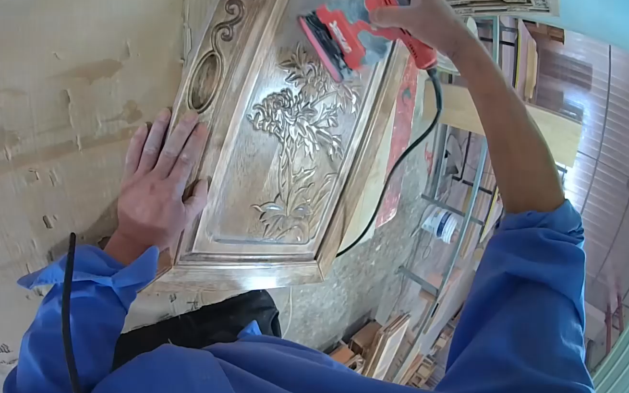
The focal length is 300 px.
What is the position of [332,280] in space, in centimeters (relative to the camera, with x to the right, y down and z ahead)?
(14.9, 64.0, 218.7)

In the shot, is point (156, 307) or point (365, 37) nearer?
point (365, 37)

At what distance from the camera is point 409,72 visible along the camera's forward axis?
0.63 m

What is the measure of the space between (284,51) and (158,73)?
0.17 meters

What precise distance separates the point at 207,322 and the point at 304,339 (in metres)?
2.17

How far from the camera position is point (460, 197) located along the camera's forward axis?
3884mm

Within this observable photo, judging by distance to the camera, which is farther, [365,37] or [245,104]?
[245,104]

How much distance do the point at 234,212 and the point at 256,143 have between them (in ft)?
0.33

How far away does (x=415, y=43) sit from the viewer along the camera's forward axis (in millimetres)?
305

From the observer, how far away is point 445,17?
25.6cm

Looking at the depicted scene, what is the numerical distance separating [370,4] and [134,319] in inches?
21.32

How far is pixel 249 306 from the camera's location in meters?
0.54

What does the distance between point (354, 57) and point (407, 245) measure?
2.83 metres

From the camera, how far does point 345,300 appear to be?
2.52 meters

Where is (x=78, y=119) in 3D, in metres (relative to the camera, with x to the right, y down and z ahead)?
(-0.245, -0.084, 0.229)

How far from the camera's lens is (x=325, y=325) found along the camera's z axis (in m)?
2.48

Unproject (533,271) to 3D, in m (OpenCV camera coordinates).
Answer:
(0.197, 0.063, 0.201)

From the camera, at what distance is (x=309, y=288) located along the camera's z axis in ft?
6.56

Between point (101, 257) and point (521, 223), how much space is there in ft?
1.39

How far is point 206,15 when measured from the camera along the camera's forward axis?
286 mm
